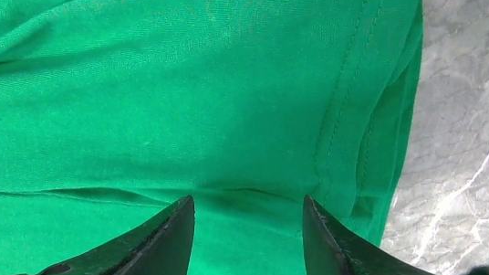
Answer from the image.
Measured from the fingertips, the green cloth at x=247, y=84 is 5 cm away.
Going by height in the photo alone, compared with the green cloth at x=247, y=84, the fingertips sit lower.
